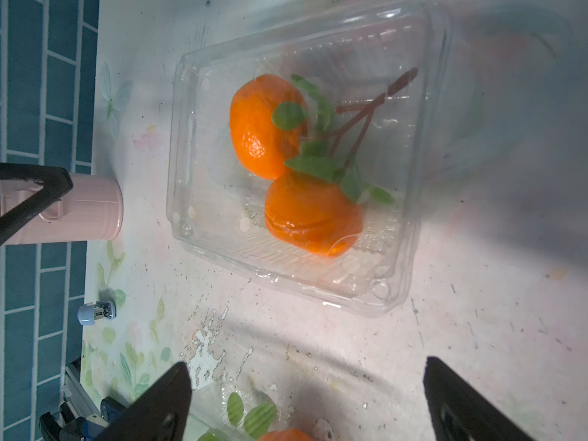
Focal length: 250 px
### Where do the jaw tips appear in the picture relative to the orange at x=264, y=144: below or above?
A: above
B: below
B

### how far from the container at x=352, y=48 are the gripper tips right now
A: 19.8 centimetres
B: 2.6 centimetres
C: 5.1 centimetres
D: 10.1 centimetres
A

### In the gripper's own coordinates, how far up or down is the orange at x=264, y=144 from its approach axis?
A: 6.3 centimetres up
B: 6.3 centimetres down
A

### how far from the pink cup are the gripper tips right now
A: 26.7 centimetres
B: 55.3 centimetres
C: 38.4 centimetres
C

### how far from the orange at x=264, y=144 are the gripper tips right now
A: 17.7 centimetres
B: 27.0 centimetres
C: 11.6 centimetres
C

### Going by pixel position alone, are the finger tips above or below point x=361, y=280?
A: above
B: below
B

